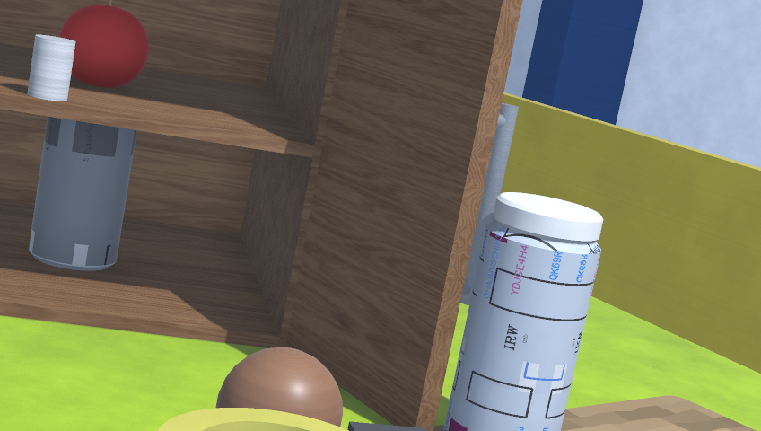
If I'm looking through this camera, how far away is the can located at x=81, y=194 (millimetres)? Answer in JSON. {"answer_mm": 960}
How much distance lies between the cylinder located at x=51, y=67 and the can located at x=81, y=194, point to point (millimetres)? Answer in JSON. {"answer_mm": 137}
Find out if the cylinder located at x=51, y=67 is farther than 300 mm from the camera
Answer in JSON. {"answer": true}
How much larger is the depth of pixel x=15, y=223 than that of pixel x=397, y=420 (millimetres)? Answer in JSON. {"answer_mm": 289}
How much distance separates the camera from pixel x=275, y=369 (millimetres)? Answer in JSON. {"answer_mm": 668}
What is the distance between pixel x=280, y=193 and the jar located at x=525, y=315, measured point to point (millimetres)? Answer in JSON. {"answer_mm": 310}
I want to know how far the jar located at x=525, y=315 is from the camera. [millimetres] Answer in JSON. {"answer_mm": 743}
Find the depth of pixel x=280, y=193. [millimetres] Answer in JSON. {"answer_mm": 1000}
